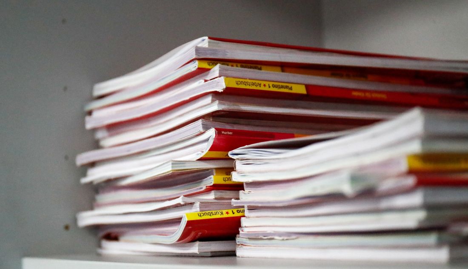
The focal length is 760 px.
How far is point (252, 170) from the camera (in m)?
0.491
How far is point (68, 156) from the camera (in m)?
0.665
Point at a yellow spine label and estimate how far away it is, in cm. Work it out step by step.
Position in the image: (264, 85)
Opposite edges: (224, 81), (306, 91)
Size in the image = √((306 − 224)² + (91 − 81)²) = 83 px
Real size ≈ 6.0 cm
Distance = focal length × real size / size in the image = 760 × 6.0 / 83 = 54.9 cm
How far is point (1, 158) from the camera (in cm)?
61.9
